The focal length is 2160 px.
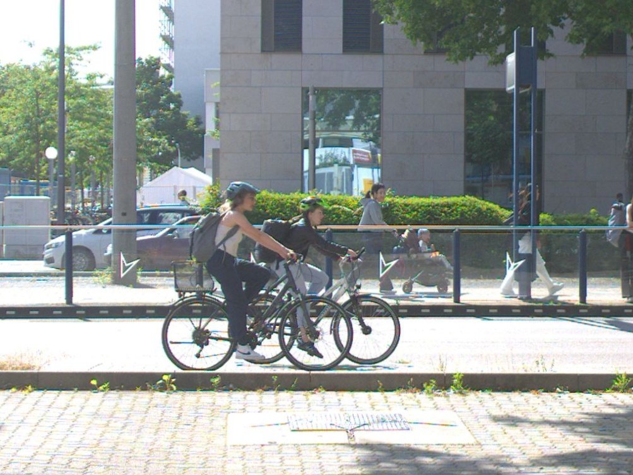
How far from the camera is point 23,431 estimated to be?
13895 millimetres

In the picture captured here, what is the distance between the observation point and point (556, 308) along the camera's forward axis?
29783 mm

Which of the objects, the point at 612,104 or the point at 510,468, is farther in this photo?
the point at 612,104

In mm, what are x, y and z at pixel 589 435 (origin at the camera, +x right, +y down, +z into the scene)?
(1743, 1257, 13784)

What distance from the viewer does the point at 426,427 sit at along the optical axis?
14015 millimetres

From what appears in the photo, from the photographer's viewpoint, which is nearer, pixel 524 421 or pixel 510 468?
pixel 510 468

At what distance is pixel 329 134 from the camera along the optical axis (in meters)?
61.6

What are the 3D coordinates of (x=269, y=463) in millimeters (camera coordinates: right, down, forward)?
(-274, 1322, 12775)

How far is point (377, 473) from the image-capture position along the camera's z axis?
40.8ft

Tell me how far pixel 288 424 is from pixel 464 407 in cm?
162

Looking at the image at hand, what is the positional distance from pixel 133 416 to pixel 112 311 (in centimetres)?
1485

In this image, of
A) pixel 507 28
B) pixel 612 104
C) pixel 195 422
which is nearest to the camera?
pixel 195 422

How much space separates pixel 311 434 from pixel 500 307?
16274 mm

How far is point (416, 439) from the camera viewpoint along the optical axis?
13.6 m

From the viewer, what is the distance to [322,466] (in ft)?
41.3

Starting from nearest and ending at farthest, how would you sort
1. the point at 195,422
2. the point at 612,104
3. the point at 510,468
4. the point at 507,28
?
1. the point at 510,468
2. the point at 195,422
3. the point at 507,28
4. the point at 612,104

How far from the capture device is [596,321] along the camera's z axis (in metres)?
29.0

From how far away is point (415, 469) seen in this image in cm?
1253

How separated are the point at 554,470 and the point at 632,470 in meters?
0.45

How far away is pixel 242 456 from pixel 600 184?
54.3 meters

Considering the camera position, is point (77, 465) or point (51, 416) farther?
point (51, 416)

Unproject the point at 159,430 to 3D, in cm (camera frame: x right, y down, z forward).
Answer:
(-102, 125, 1410)

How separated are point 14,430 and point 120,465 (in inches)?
61.1
